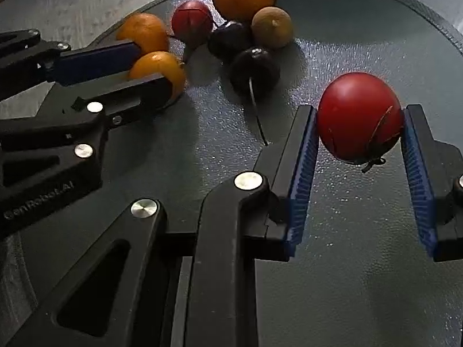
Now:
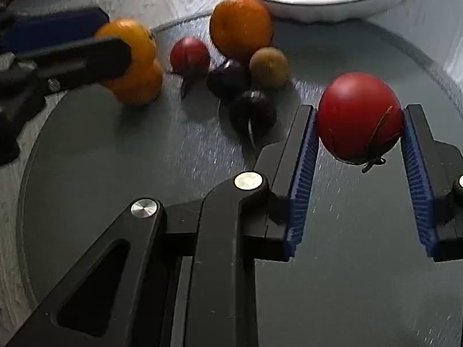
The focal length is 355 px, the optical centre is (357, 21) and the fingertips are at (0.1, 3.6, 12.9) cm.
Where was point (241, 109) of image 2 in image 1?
[242, 67]
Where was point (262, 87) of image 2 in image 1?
[264, 45]
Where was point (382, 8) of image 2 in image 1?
out of view
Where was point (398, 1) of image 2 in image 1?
out of view
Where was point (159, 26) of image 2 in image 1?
out of view
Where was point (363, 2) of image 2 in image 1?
out of view
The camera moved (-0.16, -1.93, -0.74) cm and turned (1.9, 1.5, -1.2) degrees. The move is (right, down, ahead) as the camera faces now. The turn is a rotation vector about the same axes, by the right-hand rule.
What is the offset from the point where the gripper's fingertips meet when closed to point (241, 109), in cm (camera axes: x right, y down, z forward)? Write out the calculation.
Match in image 1: (242, 67)
Lens distortion: too large to triangulate
Depth by eye ≈ 17.7 cm
Right of the camera ≈ -6.2 cm
Down from the camera ≈ 4.7 cm
From the fingertips = (right, down, depth) − fingertips = (-6.2, 4.7, 17.7) − (0.1, 3.6, 12.9) = (-6.3, 1.1, 4.8) cm
Between the fingers? no
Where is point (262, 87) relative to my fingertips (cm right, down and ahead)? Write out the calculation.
Match in image 1: (264, 45)
Lens distortion: small
Corrected for the turn = (264, 45) rotated by (-1.9, -1.5, 1.2) degrees = (253, 55)
Parallax in y = 55 − 87 = -32 px
Pixels from centre = 55 − 21 = 34 px
Depth = (focal length × move down − pixels from centre × move ahead) ÷ parallax = (355 × (-1.93) − 34 × (-0.74)) ÷ (-32) = (-685.15 − (-25.16)) ÷ (-32) = -659.99 ÷ (-32) = 20.6 cm
Right of the camera ≈ -5.8 cm
Down from the camera ≈ 3.9 cm
From the fingertips = (right, down, depth) − fingertips = (-5.8, 3.9, 20.6) − (0.1, 3.6, 12.9) = (-5.9, 0.3, 7.7) cm
Between the fingers? no
